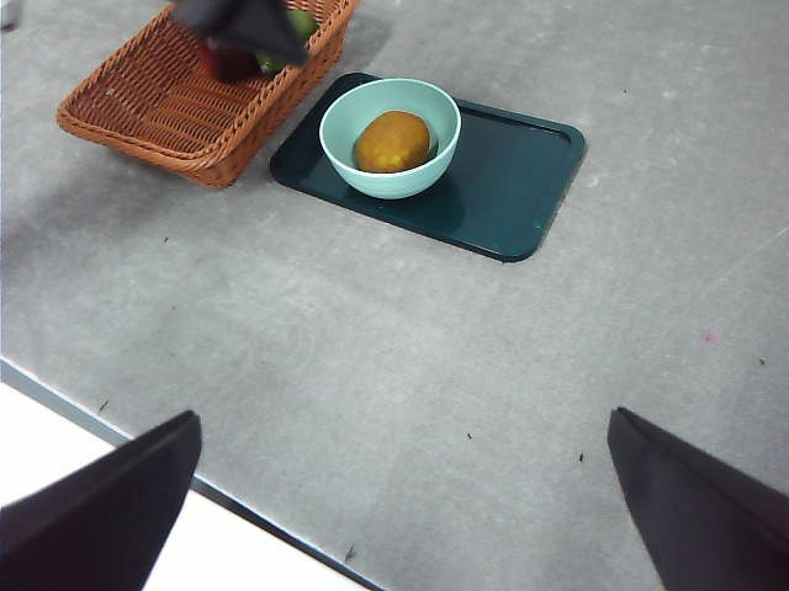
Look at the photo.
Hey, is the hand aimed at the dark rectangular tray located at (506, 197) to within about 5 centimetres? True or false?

False

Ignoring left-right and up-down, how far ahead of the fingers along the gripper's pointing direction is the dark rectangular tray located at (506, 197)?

I'd say 38.2 centimetres.

